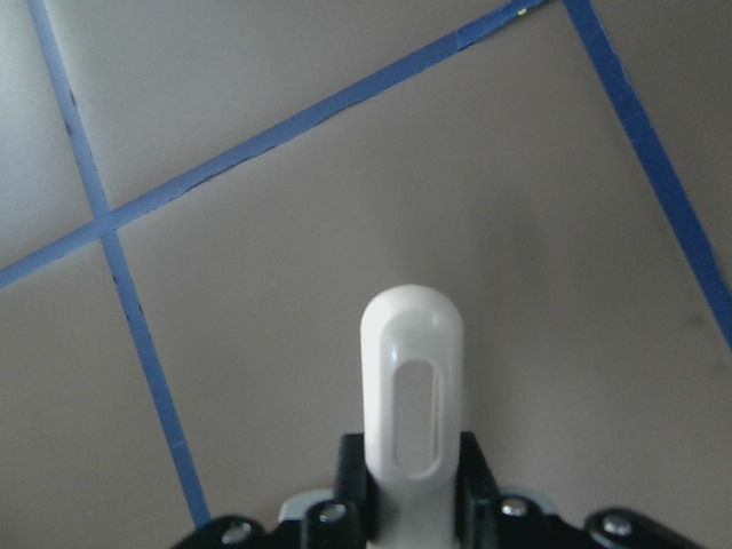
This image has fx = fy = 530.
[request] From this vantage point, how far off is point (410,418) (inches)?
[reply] 8.7
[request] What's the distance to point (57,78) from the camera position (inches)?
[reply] 11.4
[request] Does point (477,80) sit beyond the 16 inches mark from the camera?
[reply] No
